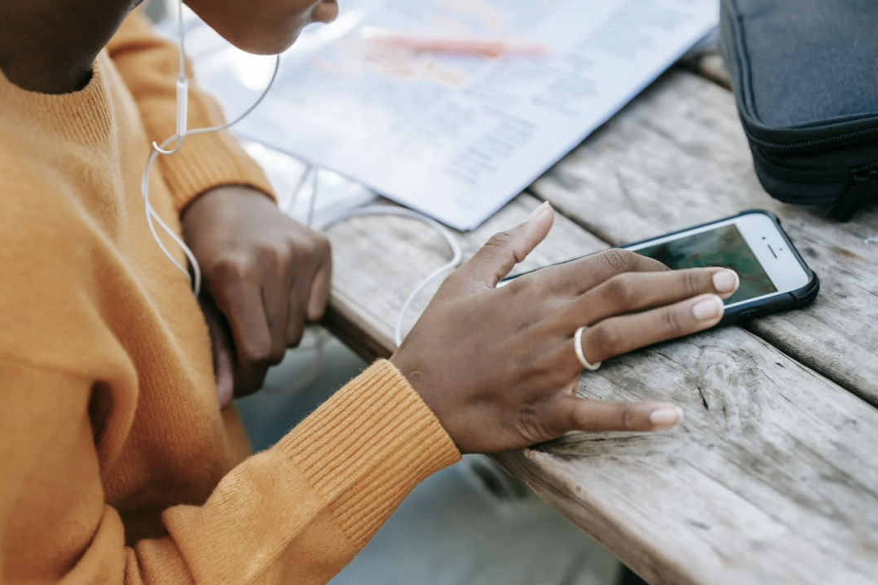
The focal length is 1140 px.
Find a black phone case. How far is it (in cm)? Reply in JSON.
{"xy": [769, 301], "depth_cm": 43.5}
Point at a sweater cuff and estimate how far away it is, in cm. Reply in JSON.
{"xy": [370, 449], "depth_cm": 43.7}
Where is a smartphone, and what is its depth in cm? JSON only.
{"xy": [741, 255], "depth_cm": 45.6}
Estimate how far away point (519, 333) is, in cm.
42.6
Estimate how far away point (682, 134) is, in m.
0.54
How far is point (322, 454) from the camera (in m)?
0.44
